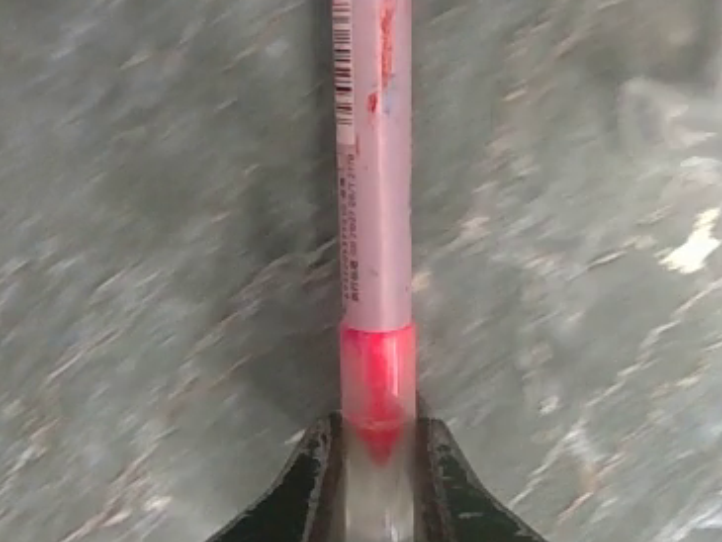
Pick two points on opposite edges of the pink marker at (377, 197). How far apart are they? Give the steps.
Real size ≈ 1.1 cm
Endpoints: (339, 198), (408, 197)
Size in pixels = sqrt((408 - 339)^2 + (198 - 197)^2) = 69 px
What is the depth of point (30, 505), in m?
0.159
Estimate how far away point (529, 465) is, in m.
0.158
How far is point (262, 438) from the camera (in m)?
0.155
